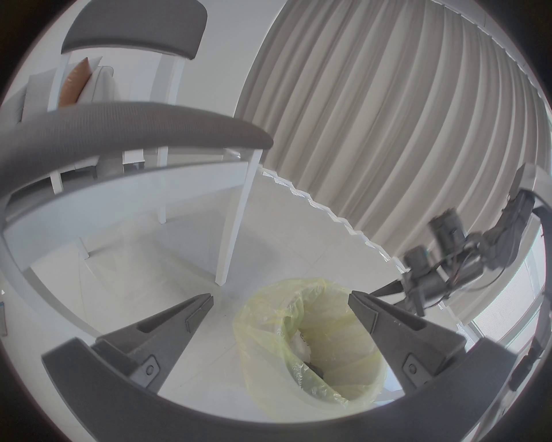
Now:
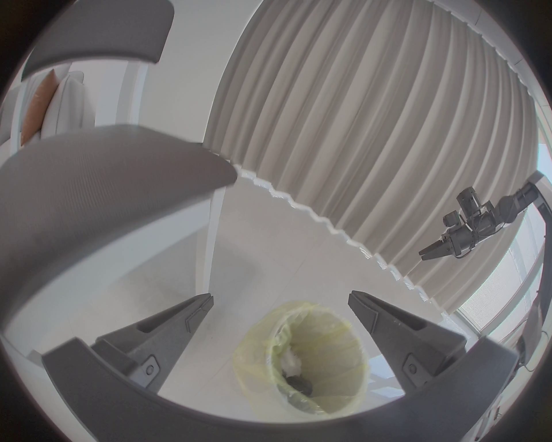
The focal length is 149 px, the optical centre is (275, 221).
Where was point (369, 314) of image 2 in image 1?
on the gripper
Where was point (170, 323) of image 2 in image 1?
on the gripper
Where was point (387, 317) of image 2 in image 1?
on the gripper
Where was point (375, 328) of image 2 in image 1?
on the gripper
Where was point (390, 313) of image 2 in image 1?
on the gripper
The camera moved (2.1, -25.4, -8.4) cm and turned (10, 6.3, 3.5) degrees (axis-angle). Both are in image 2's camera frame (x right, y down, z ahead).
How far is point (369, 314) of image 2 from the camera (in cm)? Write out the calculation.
Match in image 1: it moves with the camera, so can't triangulate
Estimated depth: about 6.4 cm
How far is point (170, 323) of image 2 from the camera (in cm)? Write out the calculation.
Match in image 1: it moves with the camera, so can't triangulate
Estimated depth: about 5.1 cm
